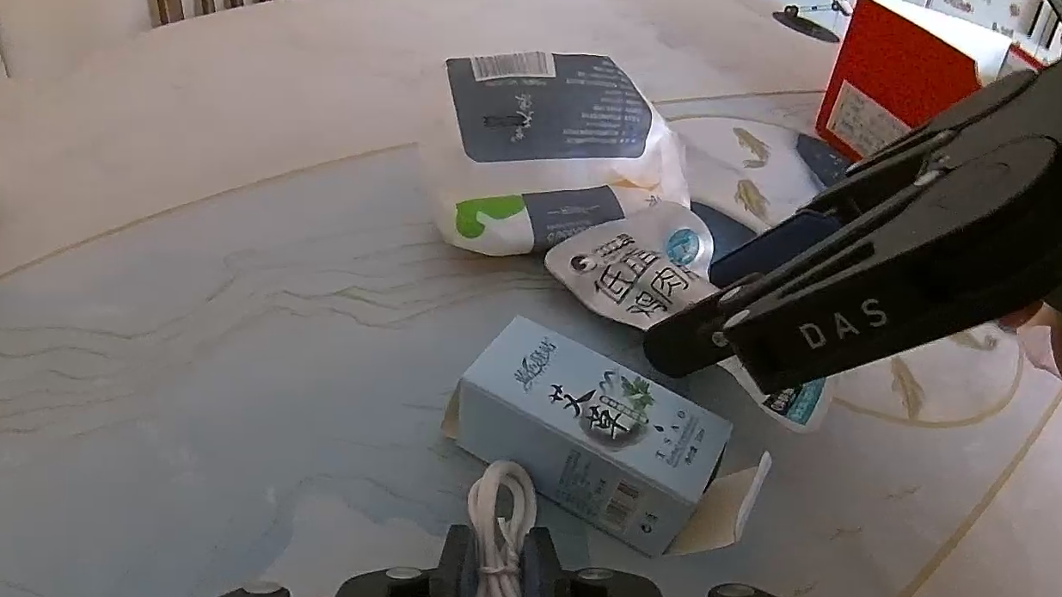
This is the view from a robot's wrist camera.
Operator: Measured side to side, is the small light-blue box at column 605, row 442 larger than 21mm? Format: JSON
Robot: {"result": true}
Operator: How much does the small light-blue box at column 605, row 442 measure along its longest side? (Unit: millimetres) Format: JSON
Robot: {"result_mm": 81}
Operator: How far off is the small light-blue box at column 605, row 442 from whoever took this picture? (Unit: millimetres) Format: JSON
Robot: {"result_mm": 160}
